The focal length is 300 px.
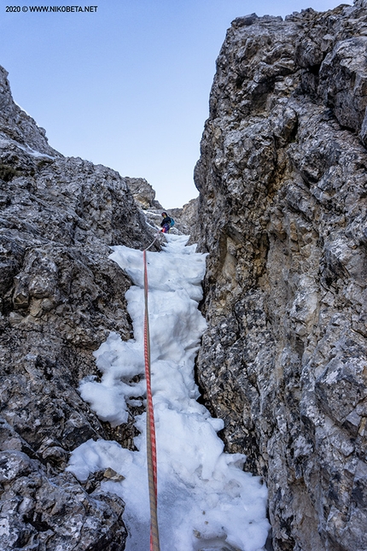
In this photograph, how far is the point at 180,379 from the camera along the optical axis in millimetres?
7309

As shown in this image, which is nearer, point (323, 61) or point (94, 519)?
point (94, 519)

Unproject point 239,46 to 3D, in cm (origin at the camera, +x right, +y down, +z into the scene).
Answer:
(178, -727, 965)

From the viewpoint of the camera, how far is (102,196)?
1253 cm

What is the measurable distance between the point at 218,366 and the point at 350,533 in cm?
449

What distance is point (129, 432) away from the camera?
5754mm

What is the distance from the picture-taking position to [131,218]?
1367 cm

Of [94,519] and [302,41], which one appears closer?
[94,519]

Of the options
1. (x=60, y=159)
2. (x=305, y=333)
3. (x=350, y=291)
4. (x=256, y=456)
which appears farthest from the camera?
(x=60, y=159)

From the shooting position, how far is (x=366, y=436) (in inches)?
124

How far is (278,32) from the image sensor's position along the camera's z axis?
28.7 feet

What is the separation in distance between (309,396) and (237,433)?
2669mm

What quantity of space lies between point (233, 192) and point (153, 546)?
7253 mm

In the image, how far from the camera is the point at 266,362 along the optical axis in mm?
6258

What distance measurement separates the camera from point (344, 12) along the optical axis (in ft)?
19.8

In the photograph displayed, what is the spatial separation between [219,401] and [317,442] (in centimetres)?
341

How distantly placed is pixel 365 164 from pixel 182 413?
5568 millimetres

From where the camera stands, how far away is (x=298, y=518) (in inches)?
157

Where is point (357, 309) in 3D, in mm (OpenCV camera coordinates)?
(2185, 429, 3820)

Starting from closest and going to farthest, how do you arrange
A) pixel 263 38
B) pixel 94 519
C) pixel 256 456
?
pixel 94 519, pixel 256 456, pixel 263 38

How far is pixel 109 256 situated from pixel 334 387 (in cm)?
770

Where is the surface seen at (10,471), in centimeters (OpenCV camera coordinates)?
(-190, 214, 333)

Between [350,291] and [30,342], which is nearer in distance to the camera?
[350,291]
